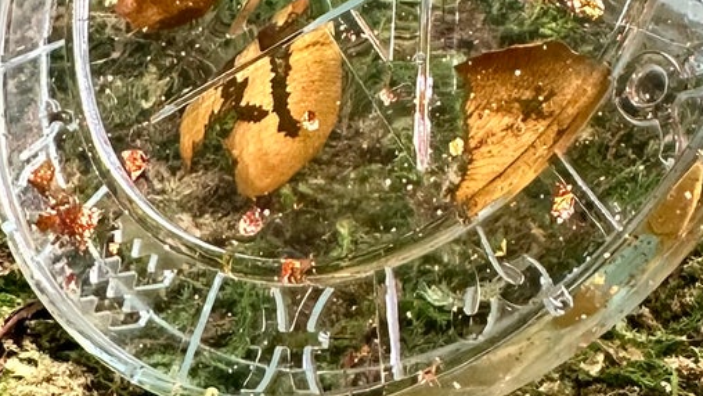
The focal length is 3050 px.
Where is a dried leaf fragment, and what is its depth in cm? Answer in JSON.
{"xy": [271, 105], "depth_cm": 30.5}
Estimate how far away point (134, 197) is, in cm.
30.0
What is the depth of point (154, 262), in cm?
29.7
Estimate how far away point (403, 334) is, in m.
0.287
